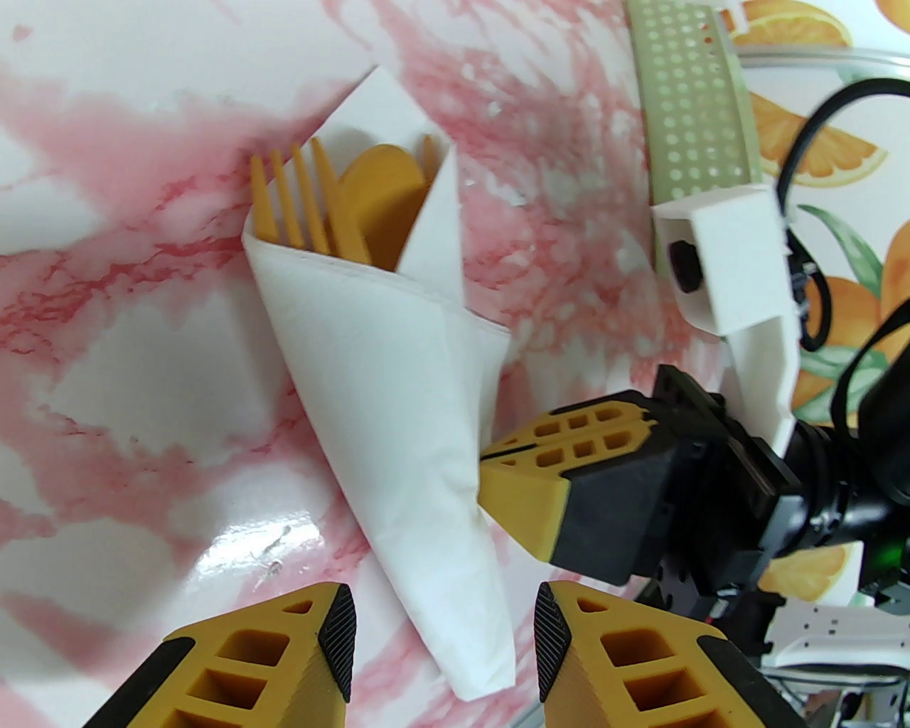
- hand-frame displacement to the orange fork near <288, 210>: left 2.7 cm; up 6.8 cm; forward 4.4 cm
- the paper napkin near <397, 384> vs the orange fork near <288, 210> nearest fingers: the paper napkin
